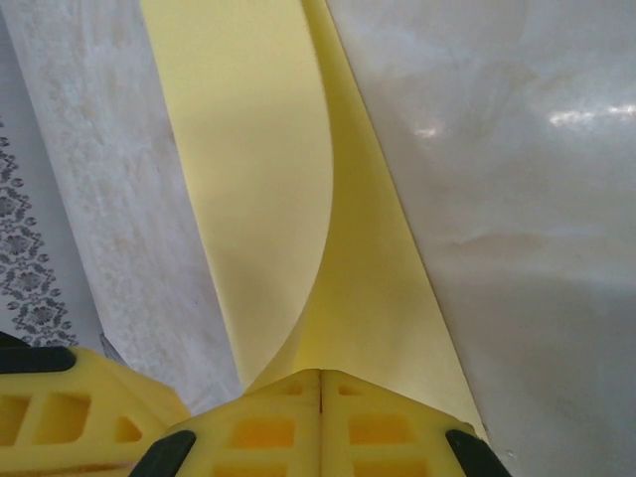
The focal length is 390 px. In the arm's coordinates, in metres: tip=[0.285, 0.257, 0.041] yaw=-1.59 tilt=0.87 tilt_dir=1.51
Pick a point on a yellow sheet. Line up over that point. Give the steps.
Yellow sheet: pixel (250, 69)
Going straight down, the gripper lands at: (400, 339)
Error right in the image ≈ -0.057 m
Error up in the image ≈ 0.070 m
Image right, in the arm's axes = (cos(yaw), sin(yaw)) = (cos(-1.59), sin(-1.59)) = (-0.019, -1.000)
Image up, in the arm's axes = (-sin(yaw), cos(yaw)) = (1.000, -0.019)
Move = error right × image right + error up × image up = -0.057 × (-0.019, -1.000) + 0.070 × (1.000, -0.019) = (0.071, 0.056) m
Goal = tip + move = (0.285, 0.257) + (0.071, 0.056) = (0.356, 0.313) m
Distance to move = √(0.071² + 0.056²) = 0.090 m
Already lined up (within 0.02 m)? 0.090 ≥ 0.02, so no
